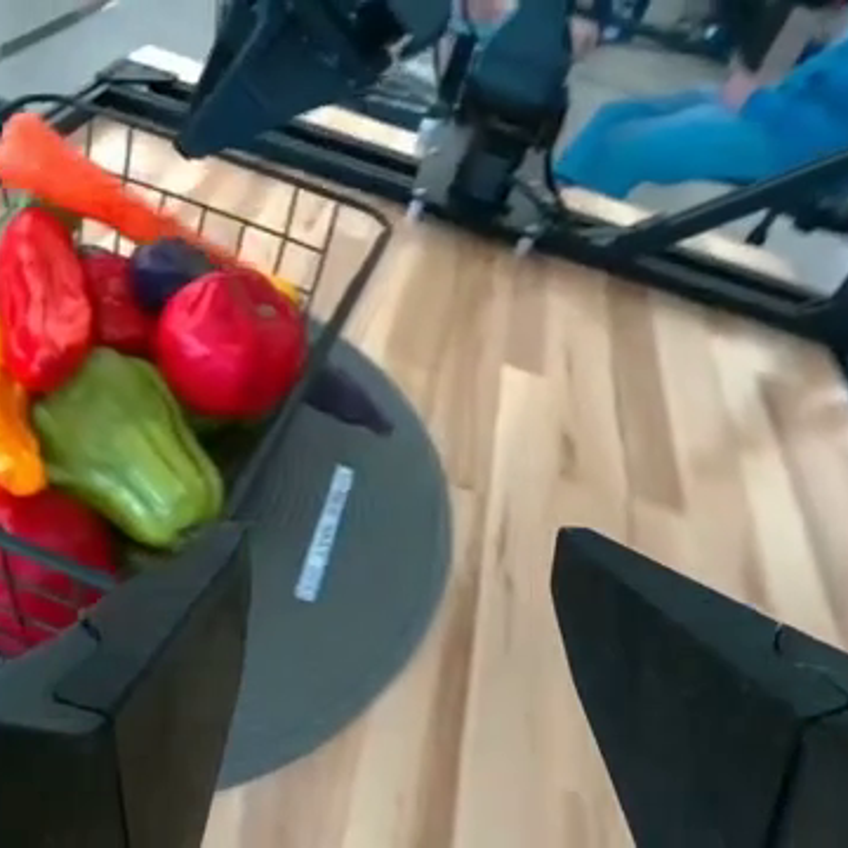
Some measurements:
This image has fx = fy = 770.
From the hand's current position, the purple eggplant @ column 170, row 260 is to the left.
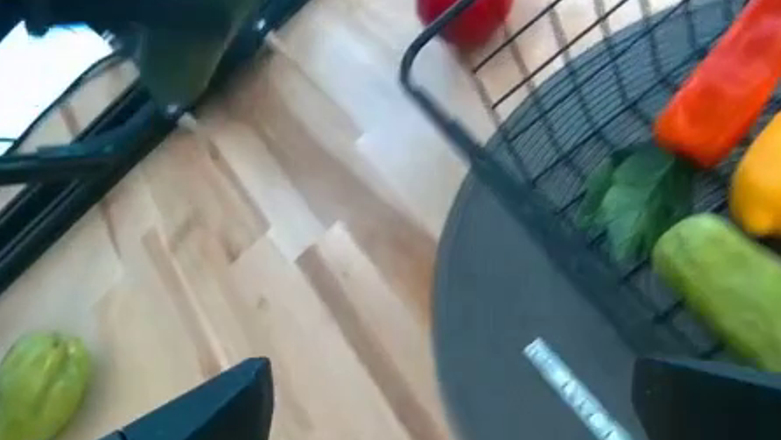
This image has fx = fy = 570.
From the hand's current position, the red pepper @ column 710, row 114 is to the right.
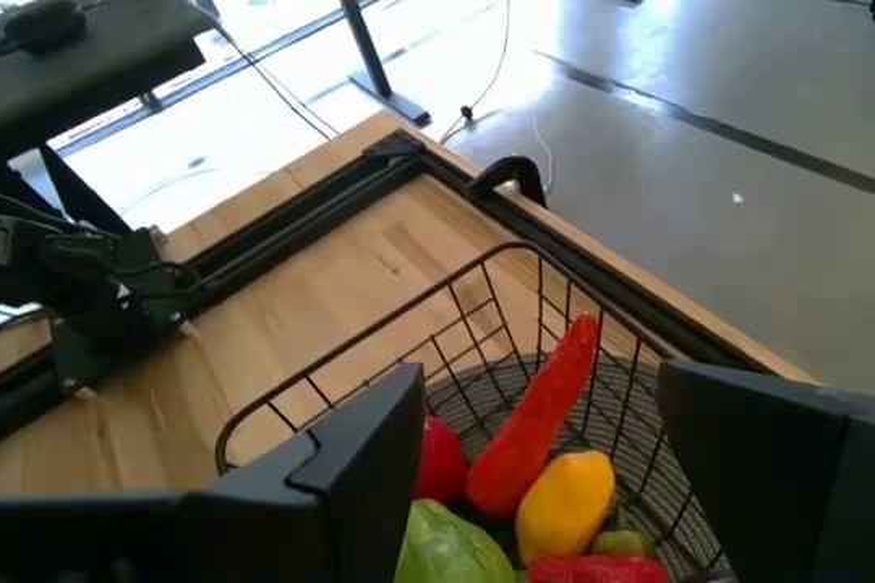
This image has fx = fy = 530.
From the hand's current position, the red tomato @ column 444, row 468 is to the left.
